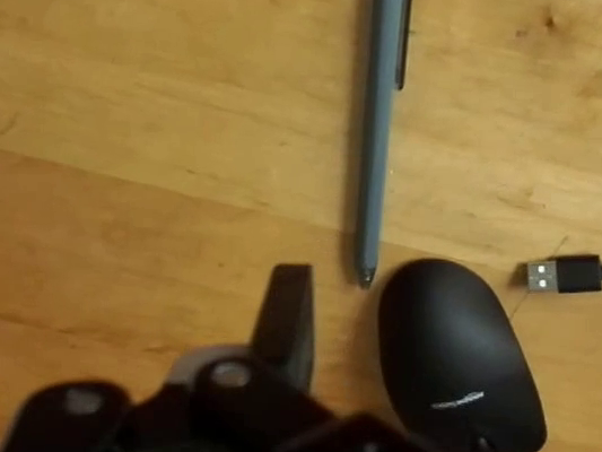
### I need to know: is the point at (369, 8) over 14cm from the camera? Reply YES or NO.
YES.

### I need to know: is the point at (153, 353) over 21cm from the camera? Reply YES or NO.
YES.

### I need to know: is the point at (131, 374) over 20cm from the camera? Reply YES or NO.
YES.

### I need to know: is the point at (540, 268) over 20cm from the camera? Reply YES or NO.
YES.

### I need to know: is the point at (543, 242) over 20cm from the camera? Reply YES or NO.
YES.

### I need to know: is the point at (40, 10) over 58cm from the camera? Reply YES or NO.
NO.

